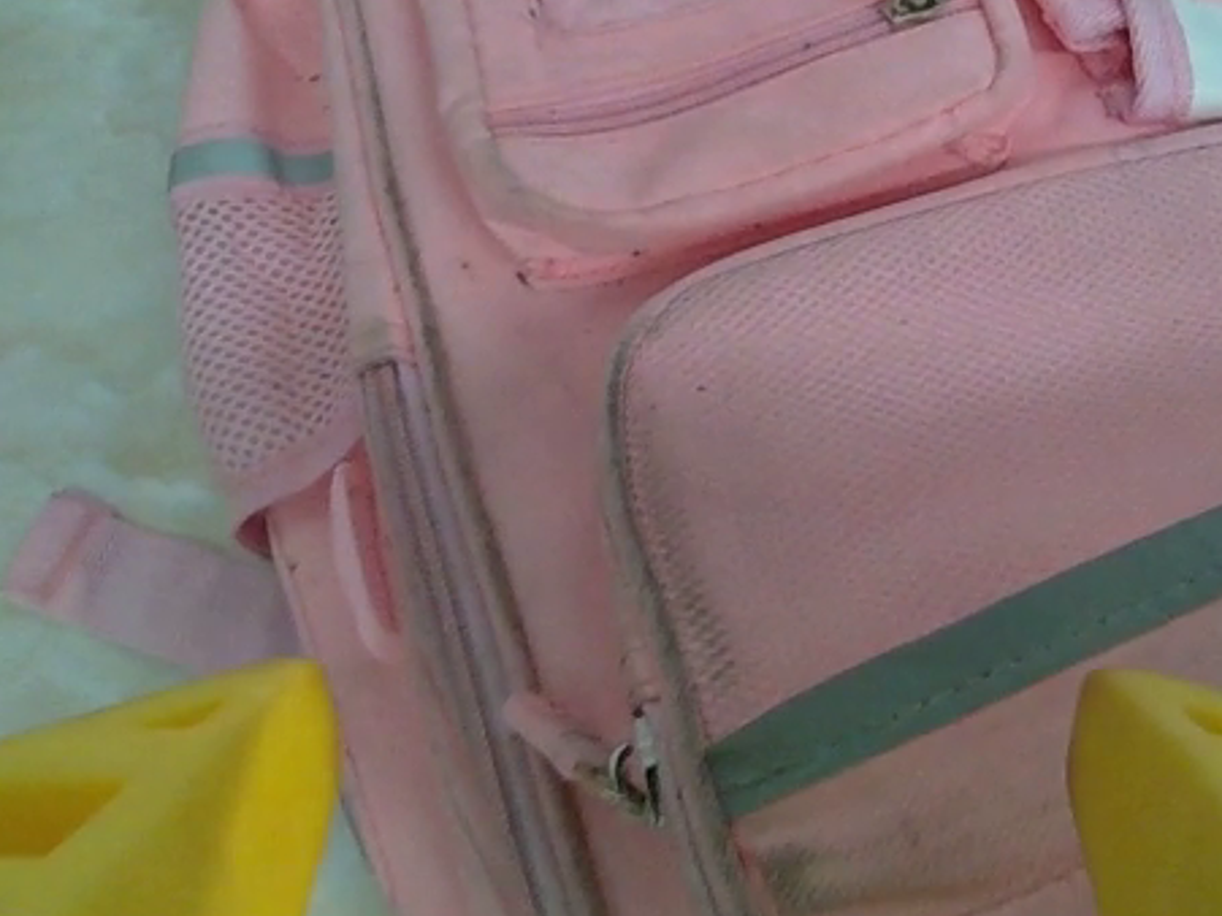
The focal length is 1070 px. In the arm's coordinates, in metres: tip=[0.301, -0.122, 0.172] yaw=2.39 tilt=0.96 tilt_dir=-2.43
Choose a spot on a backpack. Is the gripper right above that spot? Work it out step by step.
Backpack: pixel (928, 350)
Spot straight below the gripper: (620, 802)
Offset right in the image ≈ 0.046 m
Offset up in the image ≈ 0.068 m
Image right, in the arm's axes = (cos(yaw), sin(yaw)) = (cos(2.39), sin(2.39)) = (-0.731, 0.683)
Image up, in the arm's axes = (-sin(yaw), cos(yaw)) = (-0.683, -0.731)
Move = offset right × image right + offset up × image up = 0.046 × (-0.731, 0.683) + 0.068 × (-0.683, -0.731) = (-0.080, -0.018) m
Target = tip + move = (0.301, -0.122) + (-0.080, -0.018) = (0.221, -0.140) m
Length of the move = √((-0.080)² + (-0.018)²) = 0.082 m
Lined up (within 0.02 m)? 0.082 ≥ 0.02, so no
